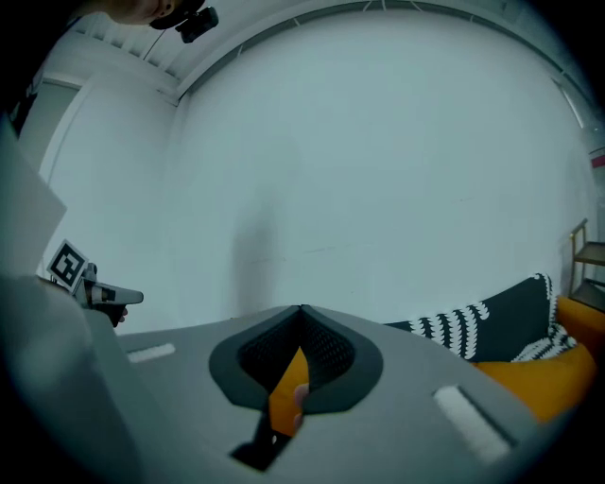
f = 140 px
Between the spot at pixel (356, 167) and the spot at pixel (199, 121), the more distant from the lens is the spot at pixel (199, 121).
Taking depth into account, the spot at pixel (356, 167) and the spot at pixel (305, 280) are 439 mm apart.
The estimated depth of the spot at pixel (396, 139) from the camera is 385 mm.
From the spot at pixel (396, 139) to the spot at pixel (395, 188) it is 182 mm.
The spot at pixel (395, 188) has a depth from the camera of 401 mm.
The spot at pixel (359, 131) lies at roughly 427 mm from the camera.
From the lens, the spot at pixel (285, 275) is about 546 mm away.
